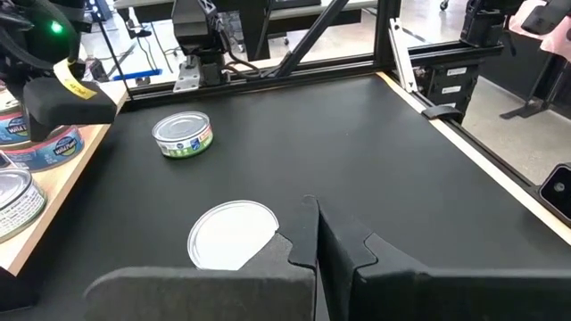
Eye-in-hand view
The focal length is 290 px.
**camera to the surface at (32, 131) distance pls
(A) 20.5 centimeters (B) 30.8 centimeters (C) 46.2 centimeters (D) 13.7 centimeters**
B

**Of the surface at (202, 238) and the surface at (525, 64), which one is farther from the camera?
(A) the surface at (202, 238) (B) the surface at (525, 64)**
B

**In this picture, how far from the camera is the surface at (212, 86)?
(A) 39.4 centimeters (B) 26.1 centimeters (C) 59.3 centimeters (D) 17.3 centimeters**
C

